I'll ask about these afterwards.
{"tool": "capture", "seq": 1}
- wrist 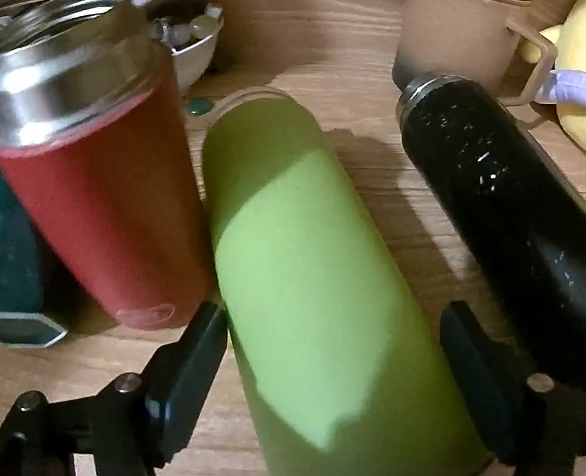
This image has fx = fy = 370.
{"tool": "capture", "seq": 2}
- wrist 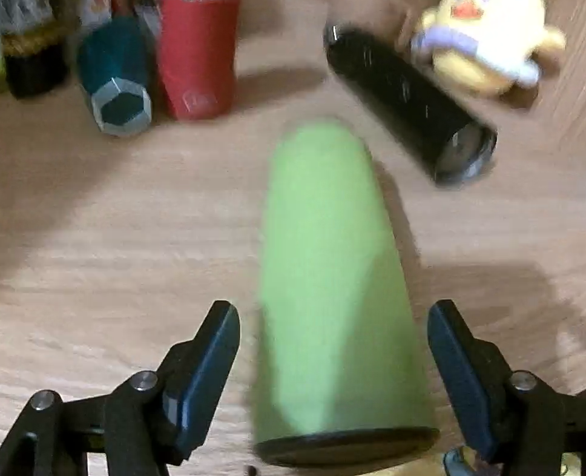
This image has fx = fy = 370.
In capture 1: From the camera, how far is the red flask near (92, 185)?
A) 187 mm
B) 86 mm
B) 86 mm
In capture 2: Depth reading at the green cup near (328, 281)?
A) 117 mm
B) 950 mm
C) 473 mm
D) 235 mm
A) 117 mm
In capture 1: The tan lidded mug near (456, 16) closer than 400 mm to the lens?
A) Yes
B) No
A) Yes
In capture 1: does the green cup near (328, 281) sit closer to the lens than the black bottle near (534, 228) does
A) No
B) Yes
B) Yes
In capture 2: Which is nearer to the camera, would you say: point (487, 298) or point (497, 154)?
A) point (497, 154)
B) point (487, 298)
B) point (487, 298)
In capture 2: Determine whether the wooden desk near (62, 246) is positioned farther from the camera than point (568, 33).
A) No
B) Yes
A) No
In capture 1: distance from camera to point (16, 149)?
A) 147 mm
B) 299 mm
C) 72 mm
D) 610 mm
C) 72 mm
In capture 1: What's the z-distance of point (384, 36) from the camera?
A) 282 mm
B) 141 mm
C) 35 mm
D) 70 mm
A) 282 mm
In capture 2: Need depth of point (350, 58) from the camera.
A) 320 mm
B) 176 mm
A) 320 mm
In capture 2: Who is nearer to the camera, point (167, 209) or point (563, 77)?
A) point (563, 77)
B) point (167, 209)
B) point (167, 209)
